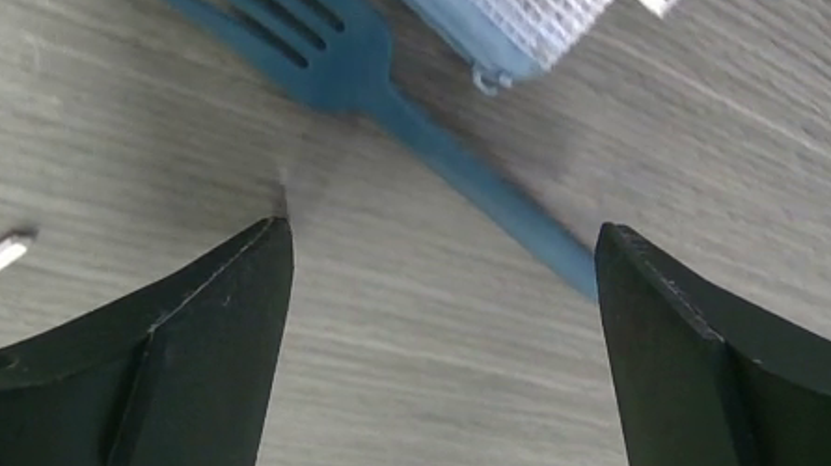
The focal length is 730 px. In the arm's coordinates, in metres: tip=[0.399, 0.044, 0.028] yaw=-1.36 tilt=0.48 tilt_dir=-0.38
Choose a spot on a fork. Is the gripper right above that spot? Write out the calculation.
Fork: at (295, 17)
Going straight down, the gripper lands at: (424, 202)
Offset right in the image ≈ -0.024 m
Offset up in the image ≈ 0.044 m
Image right, in the arm's axes = (cos(yaw), sin(yaw)) = (cos(-1.36), sin(-1.36)) = (0.209, -0.978)
Image up, in the arm's axes = (-sin(yaw), cos(yaw)) = (0.978, 0.209)
Move = offset right × image right + offset up × image up = -0.024 × (0.209, -0.978) + 0.044 × (0.978, 0.209) = (0.038, 0.033) m
Target = tip + move = (0.399, 0.044) + (0.038, 0.033) = (0.437, 0.077) m
Length of the move = √(0.038² + 0.033²) = 0.050 m
Lined up (within 0.02 m)? 0.050 ≥ 0.02, so no
